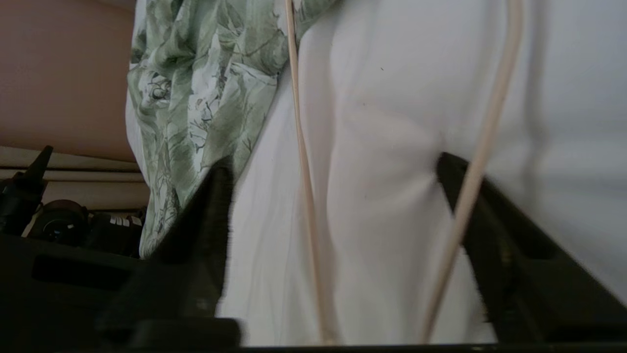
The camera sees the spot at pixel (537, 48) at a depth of 8.5 centimetres.
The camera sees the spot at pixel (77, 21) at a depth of 125.6 centimetres.
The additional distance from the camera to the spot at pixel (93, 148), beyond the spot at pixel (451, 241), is 128.1 centimetres.
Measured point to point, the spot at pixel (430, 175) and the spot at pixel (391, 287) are 4.6 centimetres apart.
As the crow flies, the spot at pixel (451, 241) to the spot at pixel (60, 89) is 165.9 centimetres.
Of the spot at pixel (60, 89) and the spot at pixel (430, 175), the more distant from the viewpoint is the spot at pixel (60, 89).
